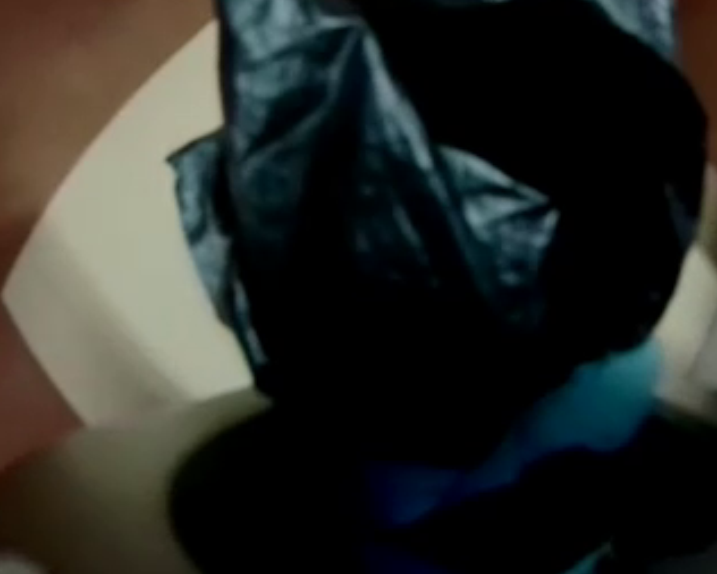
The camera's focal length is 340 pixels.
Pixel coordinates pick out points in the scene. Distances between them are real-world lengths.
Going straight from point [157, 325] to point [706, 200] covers 10in.
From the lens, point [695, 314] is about 5in away.
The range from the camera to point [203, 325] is 5in.
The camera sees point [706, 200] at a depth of 4in.
